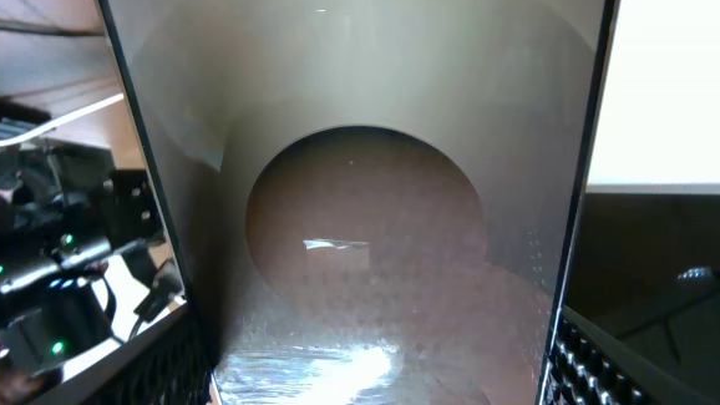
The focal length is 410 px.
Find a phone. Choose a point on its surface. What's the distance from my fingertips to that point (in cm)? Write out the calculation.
Where the fingertips would meet: at (381, 324), depth: about 9.5 cm
Phone: at (364, 89), depth: about 6.9 cm
Ahead = object depth - fingertip depth = 6.9 - 9.5 = -2.6 cm
Right of the fingertips: about -0.3 cm
Down from the fingertips: about -4.9 cm
Total distance = sqrt(ahead^2 + right^2 + down^2) = sqrt((-2.6)^2 + (-0.3)^2 + (-4.9)^2) = 5.6 cm
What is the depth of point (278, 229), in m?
0.079
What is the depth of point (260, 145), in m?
0.073
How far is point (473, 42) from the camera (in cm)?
6.7
